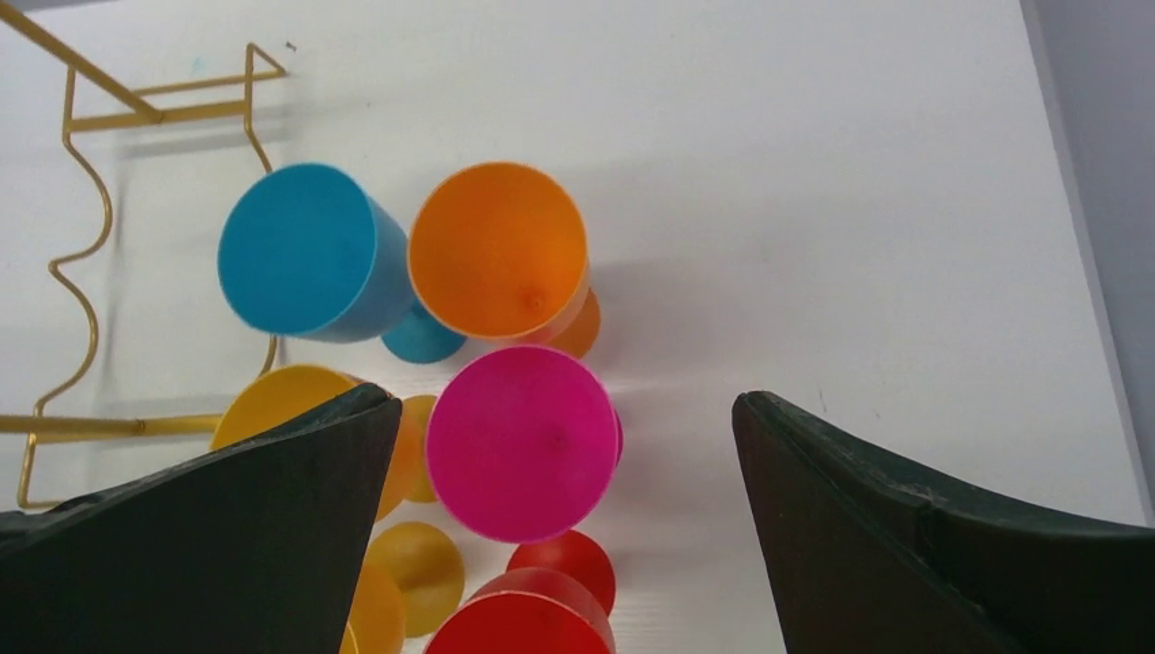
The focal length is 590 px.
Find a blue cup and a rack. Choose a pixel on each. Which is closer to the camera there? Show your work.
Blue cup: pixel (311, 252), depth ≈ 30.0 cm
Rack: pixel (49, 429), depth ≈ 39.0 cm
Depths: 30.0 < 39.0
Answer: blue cup
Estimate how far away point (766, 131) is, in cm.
43.5
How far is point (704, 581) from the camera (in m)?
0.386
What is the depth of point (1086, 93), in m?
0.417
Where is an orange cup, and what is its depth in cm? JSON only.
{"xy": [499, 255], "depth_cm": 30.7}
